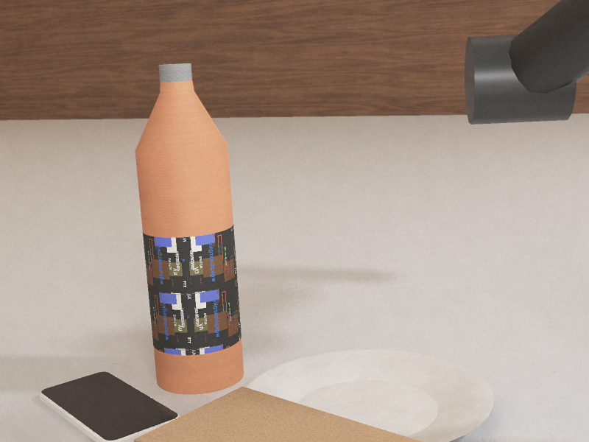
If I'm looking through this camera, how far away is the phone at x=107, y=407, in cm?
76.5
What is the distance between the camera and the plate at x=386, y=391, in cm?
77.7
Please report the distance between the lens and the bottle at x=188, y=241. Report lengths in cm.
77.2
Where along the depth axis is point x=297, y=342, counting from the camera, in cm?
92.6
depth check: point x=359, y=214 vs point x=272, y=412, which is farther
point x=359, y=214
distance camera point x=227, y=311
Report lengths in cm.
80.4
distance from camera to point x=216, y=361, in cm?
80.3
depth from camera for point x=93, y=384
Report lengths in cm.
81.9
